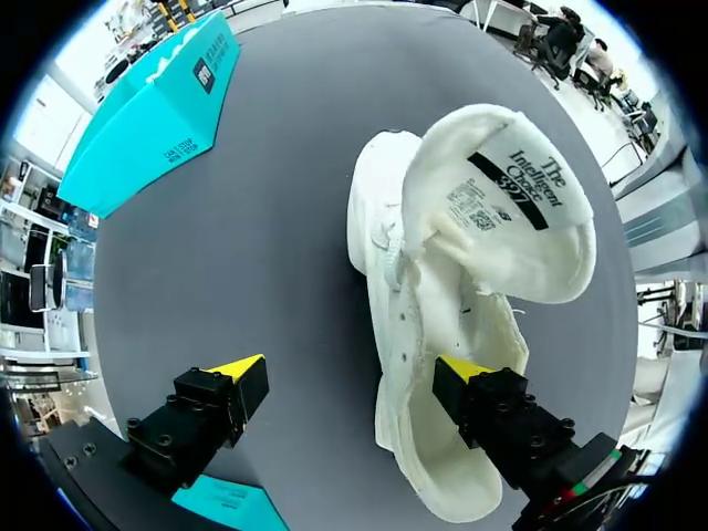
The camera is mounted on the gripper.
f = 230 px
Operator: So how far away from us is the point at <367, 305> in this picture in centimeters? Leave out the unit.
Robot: 19.7
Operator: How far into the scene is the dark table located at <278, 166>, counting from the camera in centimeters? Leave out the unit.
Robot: 22.7
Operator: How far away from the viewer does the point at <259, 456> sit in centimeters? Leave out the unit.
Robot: 17.5
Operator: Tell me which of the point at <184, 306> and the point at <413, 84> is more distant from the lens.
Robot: point at <413, 84>
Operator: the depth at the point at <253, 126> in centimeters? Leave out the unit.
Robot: 24.2
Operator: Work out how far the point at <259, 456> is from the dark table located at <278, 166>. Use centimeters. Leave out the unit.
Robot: 31.4
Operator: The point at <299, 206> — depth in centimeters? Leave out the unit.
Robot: 21.7
